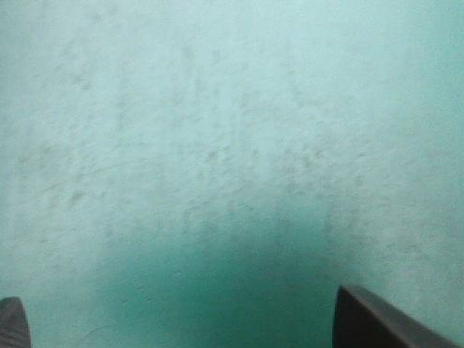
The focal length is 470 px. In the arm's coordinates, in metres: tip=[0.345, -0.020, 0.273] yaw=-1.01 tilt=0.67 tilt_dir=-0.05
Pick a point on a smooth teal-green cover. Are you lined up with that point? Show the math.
Smooth teal-green cover: pixel (172, 174)
Where the gripper would land if it went straight down: (50, 304)
Error right in the image ≈ 0.083 m
Error up in the image ≈ 0.091 m
Image right, in the arm's axes = (cos(yaw), sin(yaw)) = (cos(-1.01), sin(-1.01)) = (0.532, -0.847)
Image up, in the arm's axes = (-sin(yaw), cos(yaw)) = (0.847, 0.532)
Move = error right * image right + error up * image up = 0.083 * (0.532, -0.847) + 0.091 * (0.847, 0.532) = (0.121, -0.022) m
New position = tip + move = (0.345, -0.020) + (0.121, -0.022) = (0.466, -0.042) m
Length of the move = sqrt(0.121^2 + (-0.022)^2) = 0.123 m
Lined up (within 0.02 m)? 0.123 >= 0.02, so no
